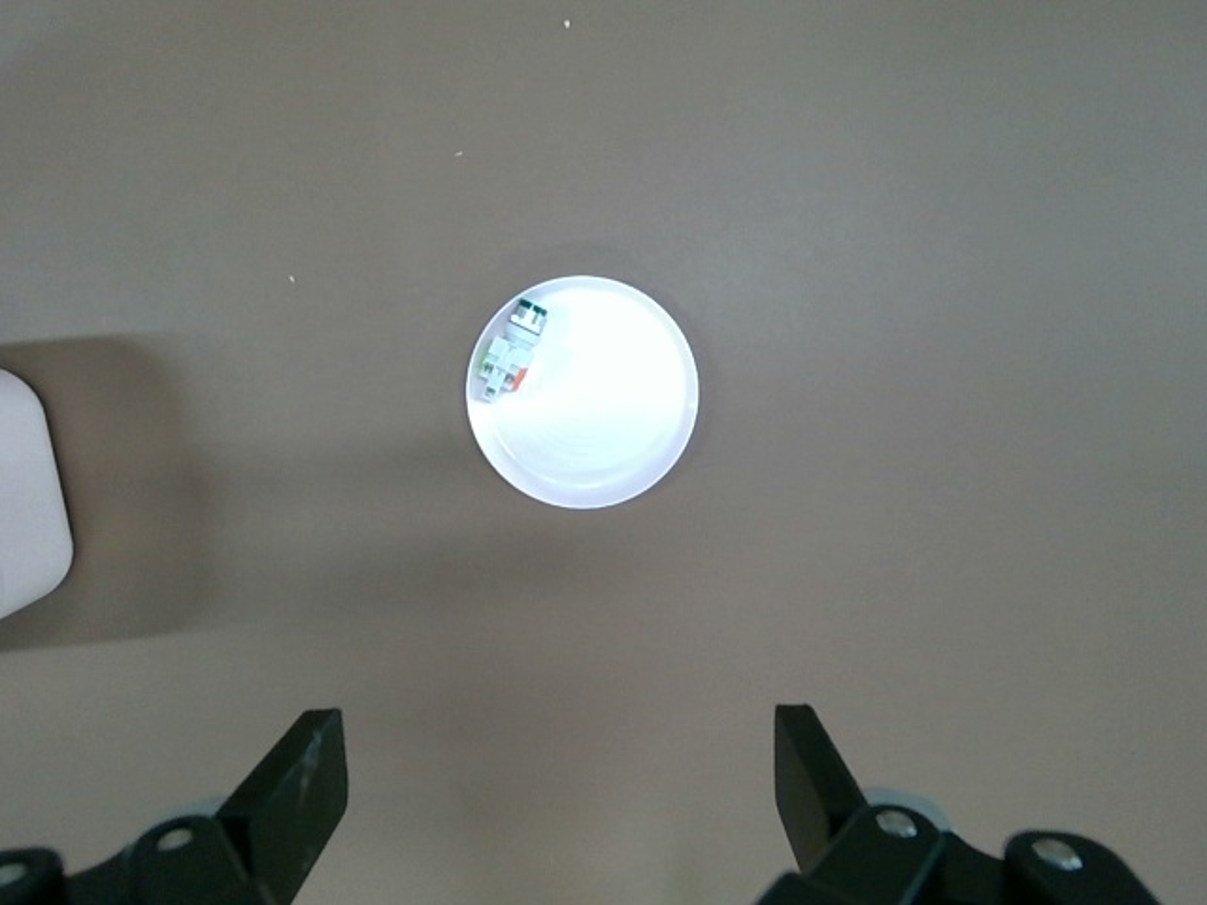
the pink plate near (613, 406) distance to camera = 59.2 cm
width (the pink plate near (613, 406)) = 18.5 cm
